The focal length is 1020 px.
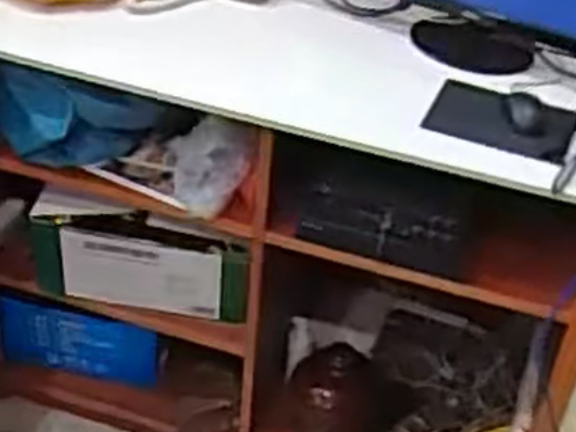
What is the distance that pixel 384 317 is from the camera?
79.36 inches

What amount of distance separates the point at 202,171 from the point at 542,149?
1.645ft

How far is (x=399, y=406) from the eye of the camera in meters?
1.99

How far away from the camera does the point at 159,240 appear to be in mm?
1619

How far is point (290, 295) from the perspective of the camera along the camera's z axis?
178.1cm

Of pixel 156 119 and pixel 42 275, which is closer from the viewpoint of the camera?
pixel 156 119

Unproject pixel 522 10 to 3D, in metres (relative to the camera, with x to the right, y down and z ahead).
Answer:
(0.353, -0.310, 1.533)

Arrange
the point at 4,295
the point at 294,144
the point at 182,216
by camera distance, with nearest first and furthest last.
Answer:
the point at 294,144, the point at 182,216, the point at 4,295

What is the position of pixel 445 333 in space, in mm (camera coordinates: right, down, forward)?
(308, 231, 1986)

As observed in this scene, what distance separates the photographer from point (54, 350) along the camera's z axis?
189.5 centimetres

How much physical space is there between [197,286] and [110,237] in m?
0.16

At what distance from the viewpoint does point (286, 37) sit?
5.104ft

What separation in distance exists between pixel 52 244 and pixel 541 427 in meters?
0.85

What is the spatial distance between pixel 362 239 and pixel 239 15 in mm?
417

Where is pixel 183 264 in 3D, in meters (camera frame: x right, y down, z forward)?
(-0.168, 0.079, 1.640)

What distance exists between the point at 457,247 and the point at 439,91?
22.1 cm

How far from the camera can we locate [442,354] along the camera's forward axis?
1.97 metres

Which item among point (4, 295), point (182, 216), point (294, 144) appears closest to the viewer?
point (294, 144)

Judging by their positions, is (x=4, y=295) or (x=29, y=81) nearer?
(x=29, y=81)

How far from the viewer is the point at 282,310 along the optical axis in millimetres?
1803

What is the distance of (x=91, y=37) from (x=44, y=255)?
0.39m

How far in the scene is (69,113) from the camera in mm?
1519

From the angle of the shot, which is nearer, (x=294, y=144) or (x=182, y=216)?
(x=294, y=144)
